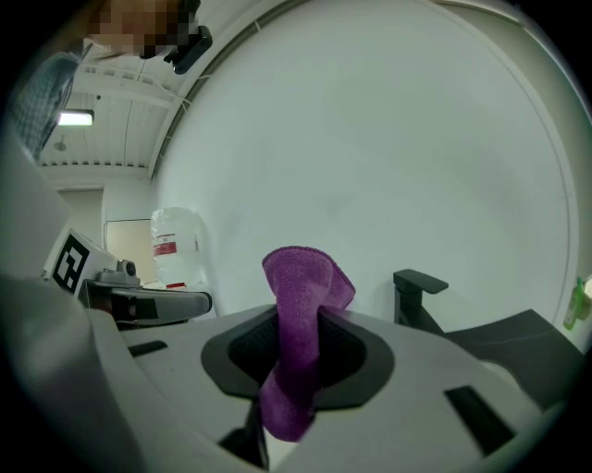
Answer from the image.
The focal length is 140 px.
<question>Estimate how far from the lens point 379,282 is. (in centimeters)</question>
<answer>29.4 cm.</answer>
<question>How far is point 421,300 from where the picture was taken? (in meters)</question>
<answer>0.185 m.</answer>
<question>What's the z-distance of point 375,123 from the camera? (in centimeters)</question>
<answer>26.4 cm.</answer>
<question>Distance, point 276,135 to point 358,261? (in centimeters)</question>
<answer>47.4 cm.</answer>
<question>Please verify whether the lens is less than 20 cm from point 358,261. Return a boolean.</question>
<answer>False</answer>
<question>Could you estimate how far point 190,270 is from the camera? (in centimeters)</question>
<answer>70.1 cm.</answer>
